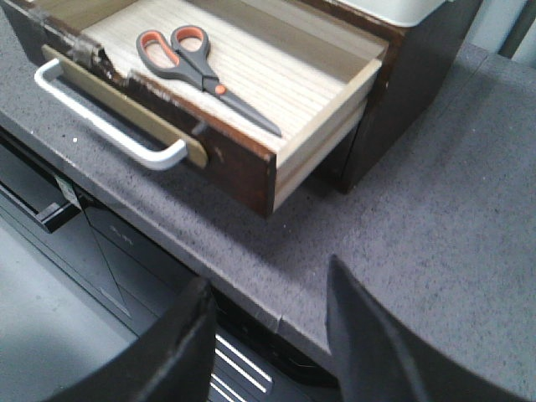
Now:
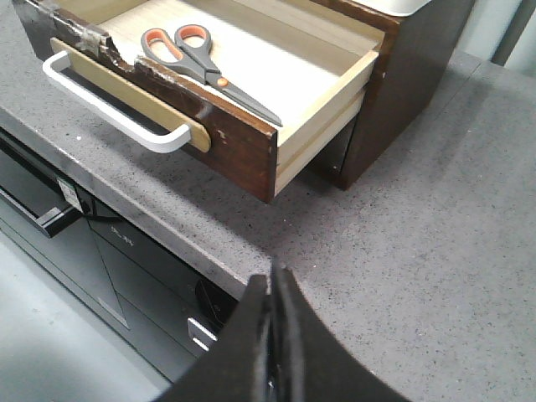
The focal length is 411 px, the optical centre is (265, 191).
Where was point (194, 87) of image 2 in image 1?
[190, 105]
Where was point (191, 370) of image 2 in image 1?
on the gripper
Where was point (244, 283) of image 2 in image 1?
[243, 291]
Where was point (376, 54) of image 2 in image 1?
[379, 63]
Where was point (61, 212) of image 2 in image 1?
[60, 207]
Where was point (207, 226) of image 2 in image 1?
[206, 233]
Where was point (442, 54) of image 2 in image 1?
[448, 54]
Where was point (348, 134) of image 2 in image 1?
[350, 141]
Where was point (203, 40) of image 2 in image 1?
[200, 42]
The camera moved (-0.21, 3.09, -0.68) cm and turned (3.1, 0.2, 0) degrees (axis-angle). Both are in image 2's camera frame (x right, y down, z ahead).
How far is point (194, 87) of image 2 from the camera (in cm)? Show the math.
In image 1: (190, 105)
Lens distortion: small
Corrected for the turn = (190, 105) rotated by (-3.1, -0.2, 0) degrees = (189, 128)
Disparity in y = 128 - 87 = 41 px
Pixels from centre = 128 - 191 = -63 px
Depth = (focal length × move down - pixels from centre × move ahead) / disparity = (411 × 3.09 - (-63) × (-0.68)) / 41 = (1269.99 - 42.84) / 41 = 1227.15 / 41 = 29.9 cm
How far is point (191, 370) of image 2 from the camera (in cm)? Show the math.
In image 1: it moves with the camera, so can't triangulate
Depth ≈ 7.0 cm
